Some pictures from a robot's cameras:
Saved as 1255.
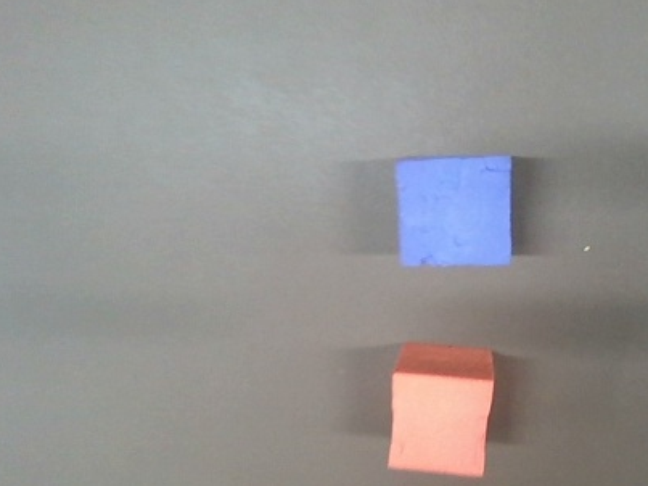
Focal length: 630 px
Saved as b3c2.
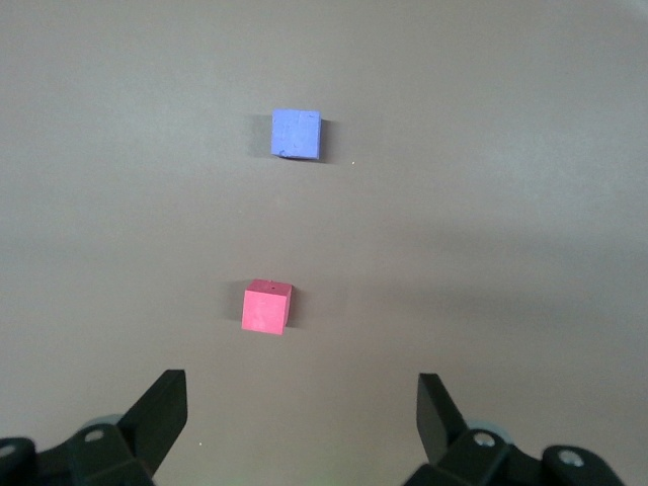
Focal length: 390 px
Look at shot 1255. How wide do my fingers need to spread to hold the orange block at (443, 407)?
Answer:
Around 5.9 centimetres.
